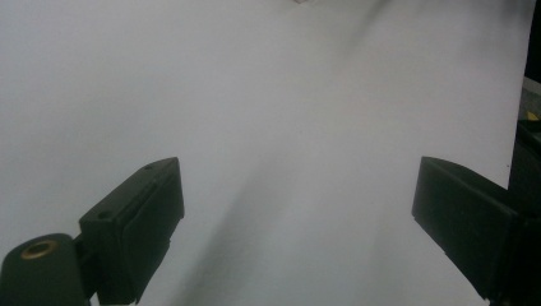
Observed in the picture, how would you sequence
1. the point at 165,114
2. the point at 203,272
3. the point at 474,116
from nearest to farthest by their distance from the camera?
1. the point at 203,272
2. the point at 165,114
3. the point at 474,116

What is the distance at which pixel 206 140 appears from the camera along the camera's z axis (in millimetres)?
178

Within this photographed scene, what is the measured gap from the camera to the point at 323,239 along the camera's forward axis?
0.159 meters

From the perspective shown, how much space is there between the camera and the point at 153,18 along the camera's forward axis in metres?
0.226

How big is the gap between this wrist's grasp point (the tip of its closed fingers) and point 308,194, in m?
0.062

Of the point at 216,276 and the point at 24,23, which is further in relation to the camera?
the point at 24,23

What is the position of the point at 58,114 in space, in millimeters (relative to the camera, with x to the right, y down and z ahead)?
(-132, -24, 170)

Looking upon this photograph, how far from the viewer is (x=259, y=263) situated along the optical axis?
14.7 centimetres

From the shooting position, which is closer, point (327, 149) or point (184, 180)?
point (184, 180)

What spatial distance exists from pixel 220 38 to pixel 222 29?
12 millimetres

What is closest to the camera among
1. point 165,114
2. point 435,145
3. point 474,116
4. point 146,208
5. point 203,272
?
point 146,208

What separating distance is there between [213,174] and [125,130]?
0.062 m

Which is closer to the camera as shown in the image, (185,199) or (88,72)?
(185,199)

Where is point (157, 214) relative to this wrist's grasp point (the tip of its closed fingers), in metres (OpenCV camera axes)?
(-0.041, 0.010, -0.036)

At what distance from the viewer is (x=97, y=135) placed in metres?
0.167

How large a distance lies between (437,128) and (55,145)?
0.863 feet

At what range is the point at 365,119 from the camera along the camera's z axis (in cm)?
20.9

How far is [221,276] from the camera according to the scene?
0.461 feet

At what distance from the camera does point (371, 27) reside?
26.9cm

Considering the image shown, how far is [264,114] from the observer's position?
0.643 ft

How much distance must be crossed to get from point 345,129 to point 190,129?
108 mm

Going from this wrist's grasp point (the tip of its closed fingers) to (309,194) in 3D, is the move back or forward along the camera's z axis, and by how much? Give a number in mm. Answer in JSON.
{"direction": "forward", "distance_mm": 57}

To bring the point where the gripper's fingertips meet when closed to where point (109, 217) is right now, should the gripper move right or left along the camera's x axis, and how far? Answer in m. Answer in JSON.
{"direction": "left", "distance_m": 0.046}

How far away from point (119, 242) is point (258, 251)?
0.098 meters

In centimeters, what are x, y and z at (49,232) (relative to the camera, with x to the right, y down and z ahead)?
(-11.1, 4.0, 13.7)

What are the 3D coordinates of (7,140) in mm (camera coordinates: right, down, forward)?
(-150, -7, 157)

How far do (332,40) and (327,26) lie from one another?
20mm
